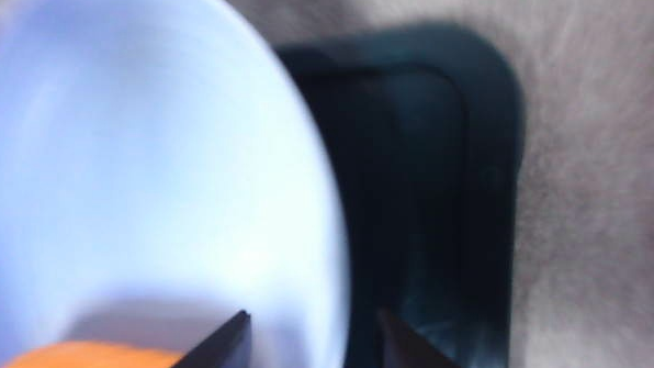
What's the lateral misalignment of the round light-blue plate at column 117, row 142 relative to the jaws? Measure in centimetres. A rough figure will do.
8 cm to the left.
Along the tool's pointing axis, how far past the tip is the round light-blue plate at column 117, row 142? Measure in centimetres. A rough figure will do.
10 cm.
In its own camera frame, must the tool tip rise or drop to point straight at the round light-blue plate at column 117, row 142?
Up.
